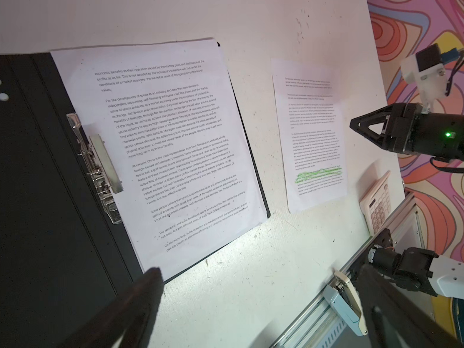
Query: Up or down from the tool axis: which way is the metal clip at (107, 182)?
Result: It's down in the gripper's frame.
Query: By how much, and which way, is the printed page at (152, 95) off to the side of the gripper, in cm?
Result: 14.5 cm left.
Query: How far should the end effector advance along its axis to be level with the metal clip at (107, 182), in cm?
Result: Roughly 15.9 cm.
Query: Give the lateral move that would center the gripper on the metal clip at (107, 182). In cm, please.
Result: 18.9 cm left, more or less.
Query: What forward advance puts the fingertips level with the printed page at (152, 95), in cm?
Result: It's 23.5 cm.
